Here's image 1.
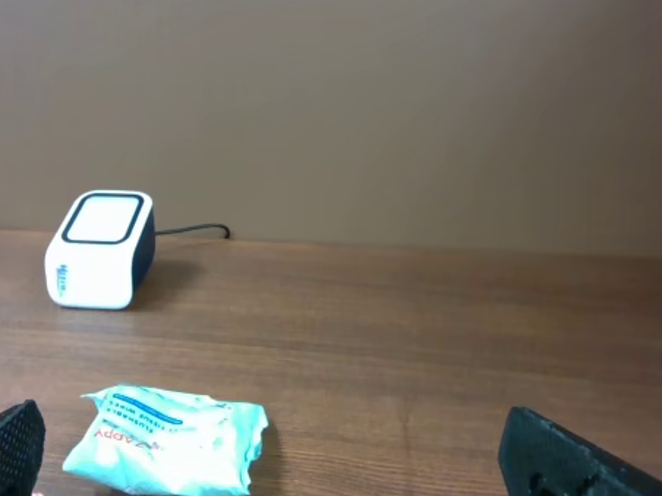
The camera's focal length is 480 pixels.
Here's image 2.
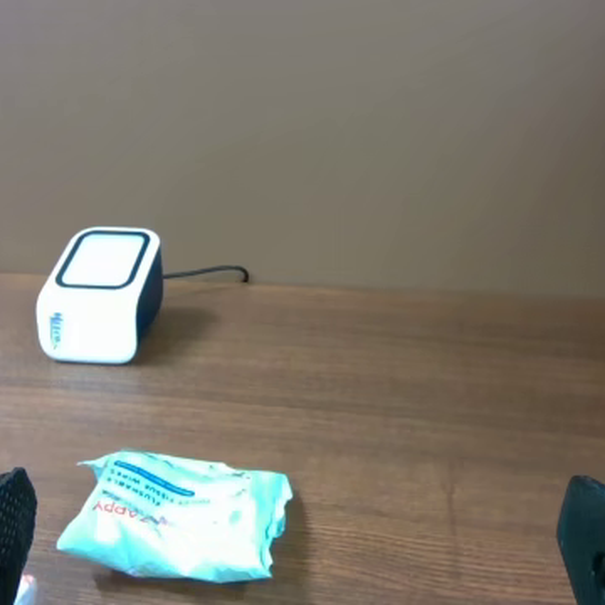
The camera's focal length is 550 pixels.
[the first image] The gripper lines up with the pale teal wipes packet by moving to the left.
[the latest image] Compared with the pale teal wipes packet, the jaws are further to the right in the image.
